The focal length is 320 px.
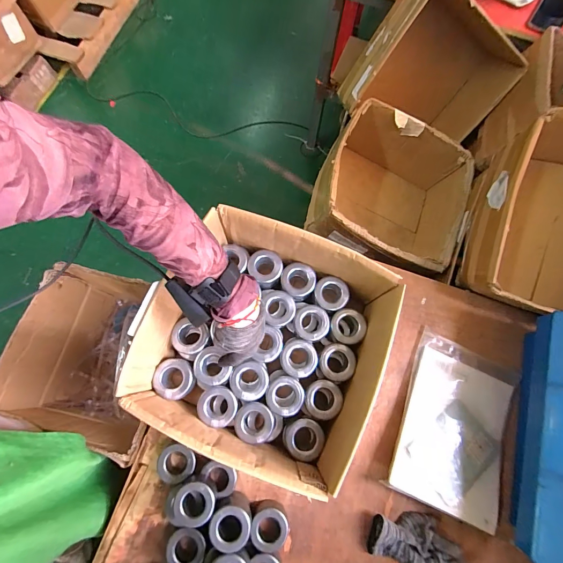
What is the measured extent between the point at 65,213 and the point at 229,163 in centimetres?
134.7

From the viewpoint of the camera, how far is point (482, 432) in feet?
1.83

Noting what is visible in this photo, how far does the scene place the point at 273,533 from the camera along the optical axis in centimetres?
51.0

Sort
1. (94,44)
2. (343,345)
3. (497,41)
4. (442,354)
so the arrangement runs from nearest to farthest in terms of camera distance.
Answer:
1. (343,345)
2. (442,354)
3. (497,41)
4. (94,44)

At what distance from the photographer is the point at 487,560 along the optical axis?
1.723 ft

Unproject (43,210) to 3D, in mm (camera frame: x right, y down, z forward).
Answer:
(-182, -54, 242)

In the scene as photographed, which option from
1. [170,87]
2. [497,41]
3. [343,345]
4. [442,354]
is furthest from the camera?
[170,87]

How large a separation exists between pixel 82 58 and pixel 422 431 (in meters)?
2.01

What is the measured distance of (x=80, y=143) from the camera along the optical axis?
25.3 centimetres

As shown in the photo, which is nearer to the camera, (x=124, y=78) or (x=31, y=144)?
(x=31, y=144)

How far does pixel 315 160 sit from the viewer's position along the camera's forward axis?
1.46m

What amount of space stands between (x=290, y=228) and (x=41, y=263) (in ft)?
4.17

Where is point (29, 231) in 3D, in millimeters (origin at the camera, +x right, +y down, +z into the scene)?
(-995, -198, 1251)

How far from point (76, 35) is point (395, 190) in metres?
1.66

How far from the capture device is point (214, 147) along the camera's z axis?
4.978 ft

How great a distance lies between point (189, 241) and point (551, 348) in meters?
0.54

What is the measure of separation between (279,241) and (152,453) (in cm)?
43.2

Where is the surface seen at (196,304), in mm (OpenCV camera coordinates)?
(-106, 28, 396)

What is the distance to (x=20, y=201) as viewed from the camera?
0.731ft

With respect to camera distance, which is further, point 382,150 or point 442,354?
point 382,150

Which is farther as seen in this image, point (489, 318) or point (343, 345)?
point (489, 318)

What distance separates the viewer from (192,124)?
155.0 cm

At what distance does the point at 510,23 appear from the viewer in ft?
2.76
